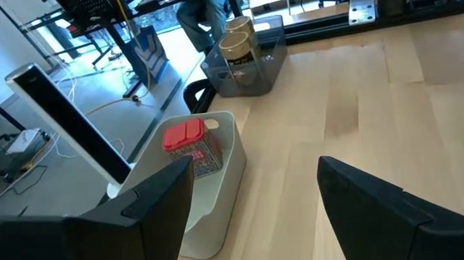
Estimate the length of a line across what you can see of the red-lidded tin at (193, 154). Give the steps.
Physical span ≈ 9.2 cm
Edge pixels: (180, 123), (203, 176)
Span in pixels = √((203 − 180)² + (176 − 123)²) = 58 px
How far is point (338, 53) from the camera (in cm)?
54.6
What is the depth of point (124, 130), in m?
2.399
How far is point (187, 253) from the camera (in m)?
0.317
